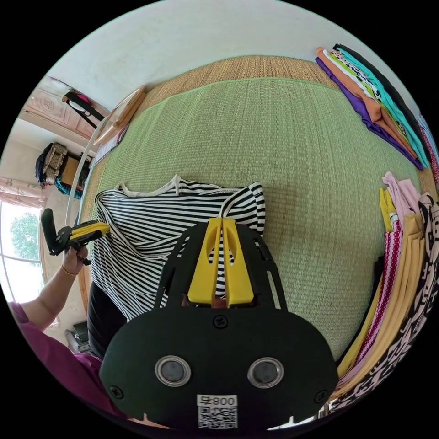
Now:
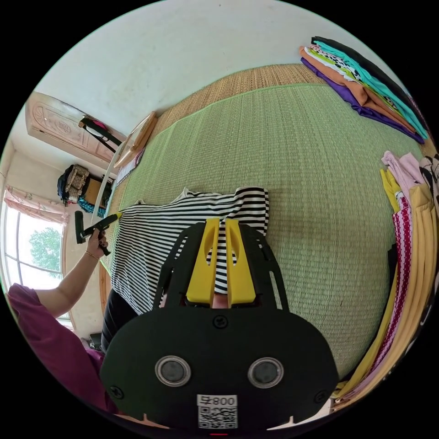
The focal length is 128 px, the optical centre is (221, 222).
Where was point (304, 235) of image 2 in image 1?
[305, 241]
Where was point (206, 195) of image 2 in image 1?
[203, 186]
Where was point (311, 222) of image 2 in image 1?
[313, 228]
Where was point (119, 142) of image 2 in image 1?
[101, 117]
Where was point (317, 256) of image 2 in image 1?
[315, 261]
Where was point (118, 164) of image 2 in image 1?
[98, 141]
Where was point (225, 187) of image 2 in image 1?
[224, 179]
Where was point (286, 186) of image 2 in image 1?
[293, 188]
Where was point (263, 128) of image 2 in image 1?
[271, 120]
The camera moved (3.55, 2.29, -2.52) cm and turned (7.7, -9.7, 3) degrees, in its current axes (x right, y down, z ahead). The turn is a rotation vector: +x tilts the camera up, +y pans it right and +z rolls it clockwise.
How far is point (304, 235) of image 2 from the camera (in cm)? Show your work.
Same point in image 1: (305, 241)
Lens distortion: too large to triangulate
Estimated depth: about 17.0 cm
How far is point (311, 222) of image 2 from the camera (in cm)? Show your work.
Same point in image 1: (313, 228)
Lens distortion: too large to triangulate
Estimated depth: about 16.9 cm
